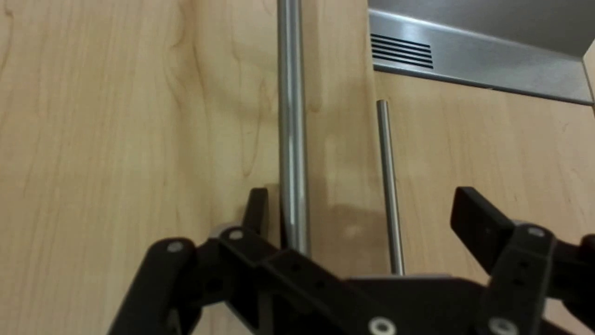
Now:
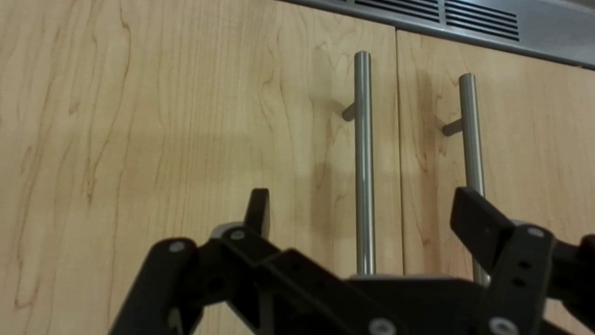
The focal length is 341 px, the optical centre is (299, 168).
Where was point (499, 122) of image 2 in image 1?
[416, 140]
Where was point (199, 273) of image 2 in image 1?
on the gripper
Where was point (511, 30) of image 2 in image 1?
[425, 59]
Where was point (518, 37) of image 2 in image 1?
[432, 65]
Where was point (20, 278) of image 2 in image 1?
out of view
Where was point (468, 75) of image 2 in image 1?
[383, 101]
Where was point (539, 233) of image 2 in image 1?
on the gripper
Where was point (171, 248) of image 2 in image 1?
on the gripper
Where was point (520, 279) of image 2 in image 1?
on the gripper
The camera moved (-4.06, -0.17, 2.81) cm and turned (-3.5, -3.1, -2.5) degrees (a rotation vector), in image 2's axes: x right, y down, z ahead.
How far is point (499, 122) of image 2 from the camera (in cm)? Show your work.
Match in image 1: (416, 140)
Lens distortion: small
Without the rotation = (416, 140) rotated by (3.5, 3.1, 2.5) degrees = (439, 124)
Disparity in x = 439 - 499 = -60 px
Pixels from centre = 439 - 299 = 140 px
Depth = (focal length * move right - pixels from centre * move ahead) / disparity = (341 * (-4.06) - 140 * 2.81) / (-60) = (-1384.46 - 393.4) / (-60) = -1777.86 / (-60) = 29.6 cm
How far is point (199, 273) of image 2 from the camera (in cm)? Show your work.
Match in image 1: it moves with the camera, so can't triangulate
Depth by eye ~ 10.8 cm
